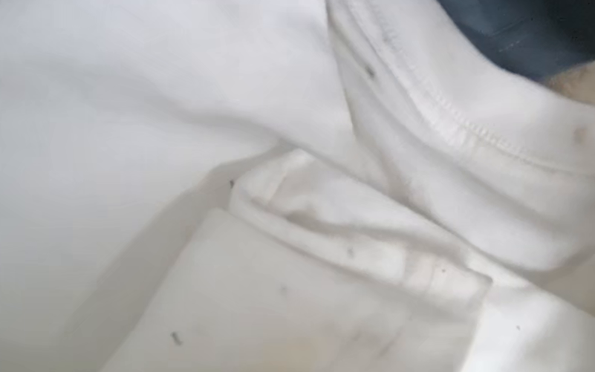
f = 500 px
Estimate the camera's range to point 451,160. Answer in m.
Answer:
0.147 m.
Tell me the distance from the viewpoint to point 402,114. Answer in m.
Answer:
0.149 m.
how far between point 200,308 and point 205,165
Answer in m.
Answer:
0.036 m.
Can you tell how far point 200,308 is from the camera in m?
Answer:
0.117 m.
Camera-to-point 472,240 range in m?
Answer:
0.136 m.
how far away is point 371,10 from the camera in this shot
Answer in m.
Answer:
0.151 m.
